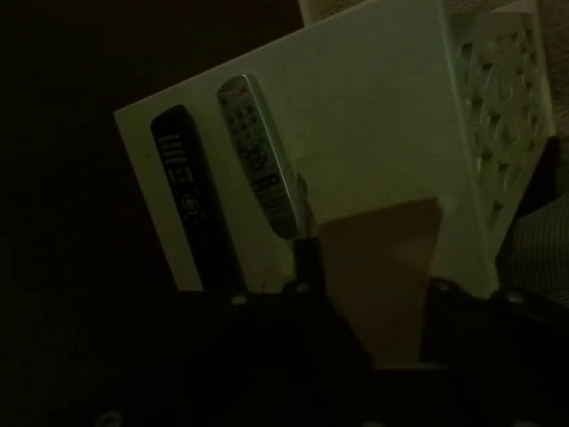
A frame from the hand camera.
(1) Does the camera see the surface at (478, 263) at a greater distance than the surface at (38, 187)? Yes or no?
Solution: no
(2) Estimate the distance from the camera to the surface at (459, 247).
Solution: 14.5 inches
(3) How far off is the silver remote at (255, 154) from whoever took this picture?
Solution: 16.8 inches
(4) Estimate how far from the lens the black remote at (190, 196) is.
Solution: 19.5 inches
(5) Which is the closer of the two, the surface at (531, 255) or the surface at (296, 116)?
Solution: the surface at (296, 116)
